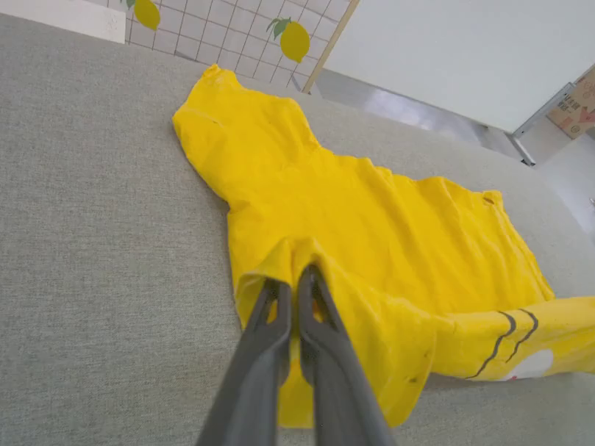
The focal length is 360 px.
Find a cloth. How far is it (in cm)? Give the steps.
Position in the image: (313, 204)
Endpoints: (181, 145), (550, 374)
Size in pixels = sqrt((550 - 181)^2 + (374 - 145)^2) = 434 px
Physical size ≈ 37.1 cm
Distance = focal length * physical size / size in pixels = 360 * 37.1 / 434 = 30.8 cm
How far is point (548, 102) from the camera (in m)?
1.50
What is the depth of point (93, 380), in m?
0.19
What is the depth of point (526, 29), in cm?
116.6
